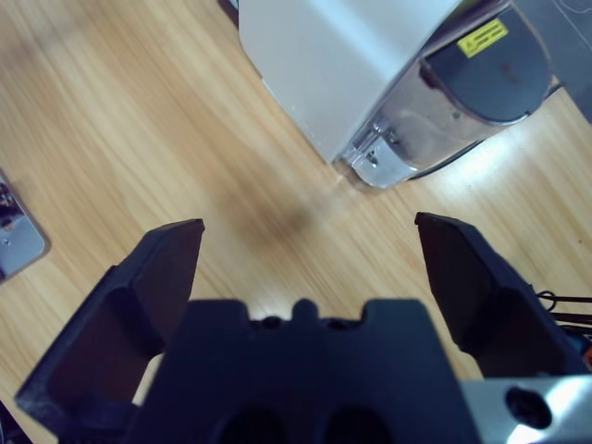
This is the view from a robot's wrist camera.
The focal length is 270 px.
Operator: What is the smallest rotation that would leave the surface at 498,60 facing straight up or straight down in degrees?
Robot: Approx. 1 degree.
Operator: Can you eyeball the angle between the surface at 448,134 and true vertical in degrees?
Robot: Approx. 7 degrees.
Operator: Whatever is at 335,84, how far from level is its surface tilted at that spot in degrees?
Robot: Approx. 90 degrees.
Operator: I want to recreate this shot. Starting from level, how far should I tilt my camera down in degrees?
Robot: Approx. 75 degrees.
